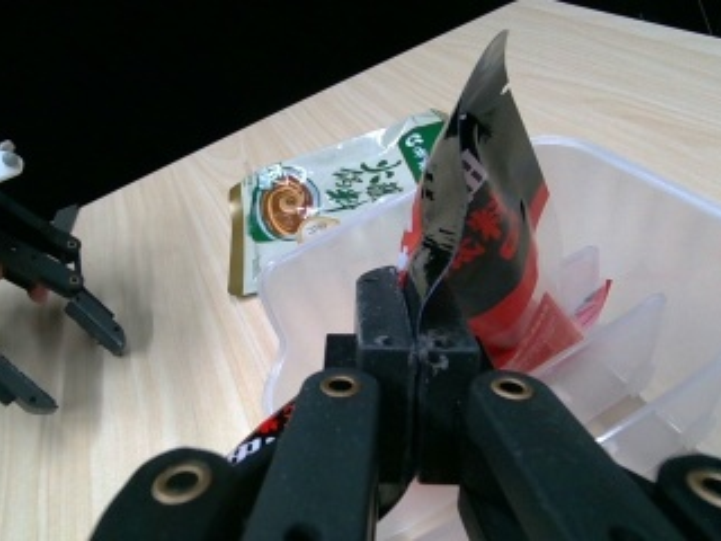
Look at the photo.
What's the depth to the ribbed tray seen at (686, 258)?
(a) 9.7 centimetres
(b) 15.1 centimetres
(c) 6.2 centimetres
(b)

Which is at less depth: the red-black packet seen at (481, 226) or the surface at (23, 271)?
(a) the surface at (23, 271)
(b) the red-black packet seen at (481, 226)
(b)

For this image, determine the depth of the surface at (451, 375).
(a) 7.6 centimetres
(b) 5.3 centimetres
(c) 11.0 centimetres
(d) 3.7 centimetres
(a)

